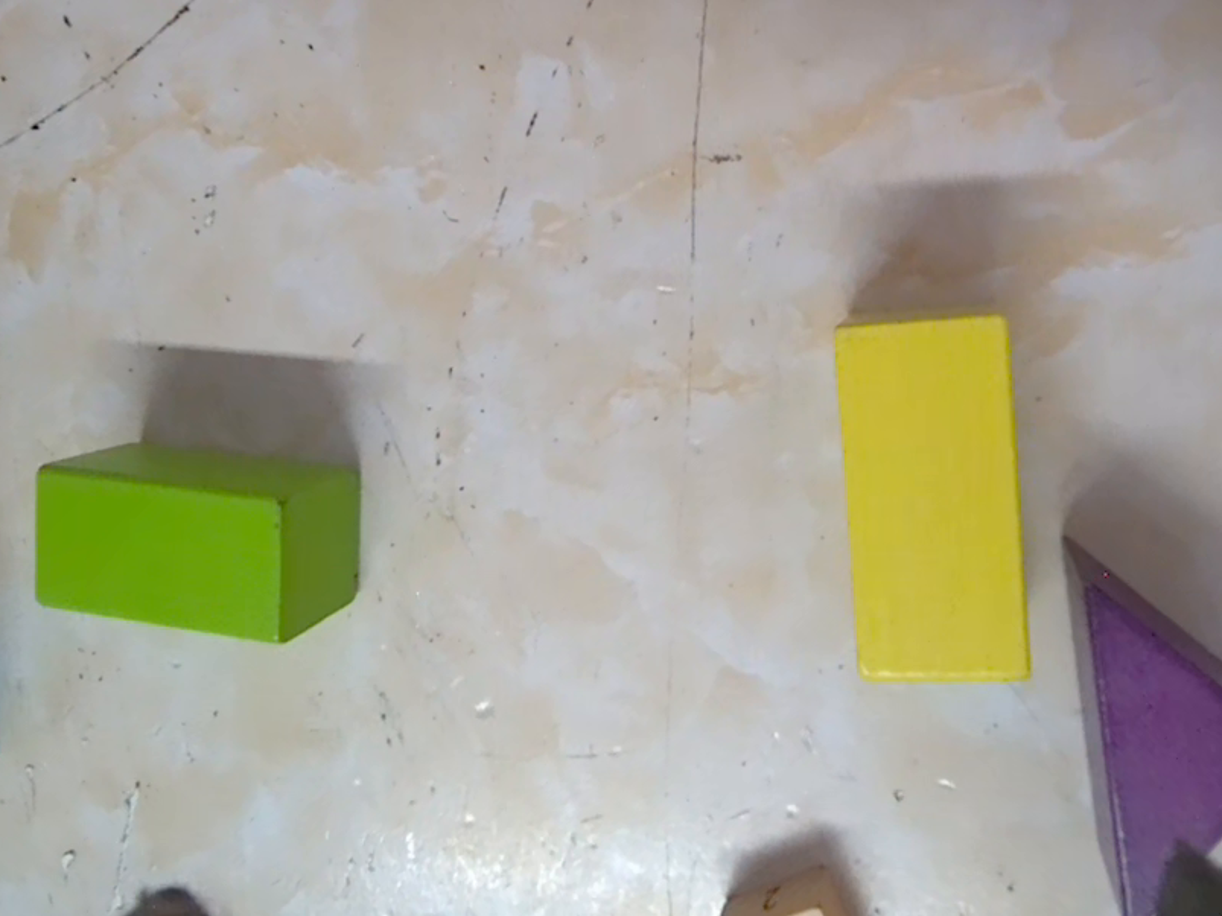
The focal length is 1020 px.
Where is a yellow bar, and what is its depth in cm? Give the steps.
Location: (927, 376)
Endpoints: (920, 318), (945, 681)
Apparent span = √((945 - 920)² + (681 - 318)²) = 364 px
True span ≈ 5.9 cm
Distance = focal length · true span / apparent span = 1020 · 5.9 / 364 = 16.5 cm
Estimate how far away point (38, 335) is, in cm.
25.4
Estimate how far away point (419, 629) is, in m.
0.235
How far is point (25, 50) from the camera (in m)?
0.249
